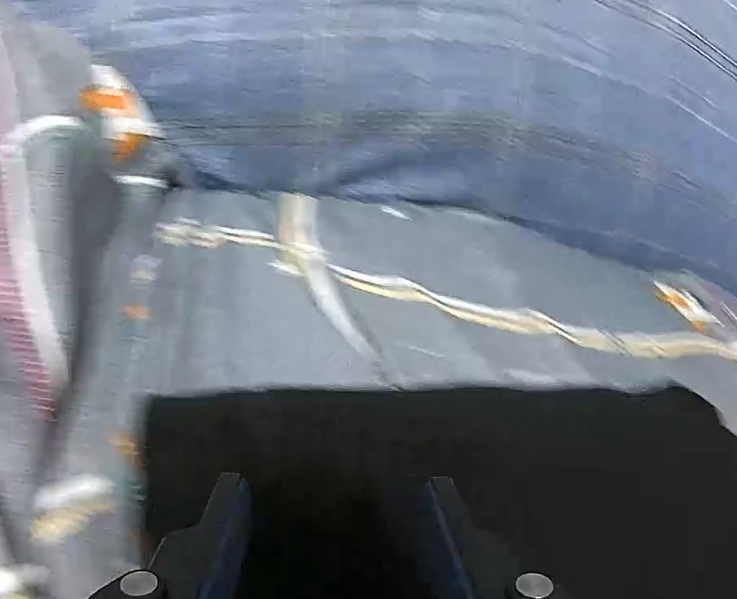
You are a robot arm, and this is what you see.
how far behind the surface at x=299, y=161, depth-wise, is the surface at x=577, y=215 (cm)?
=> 6.9
How far away from the viewer does the surface at x=517, y=33 sit (cm)?
=> 37.4
Would you say the surface at x=180, y=261 or the black pants at x=544, y=491 is farther from the camera?
=> surface at x=180, y=261
closer one? the surface at x=213, y=224 / the surface at x=547, y=442
=> surface at x=547, y=442
What's the as-the-crow-flies distance from the black pants at x=544, y=491 to the large blue plaid pillow at x=463, y=40 (cm)?
=> 33.7
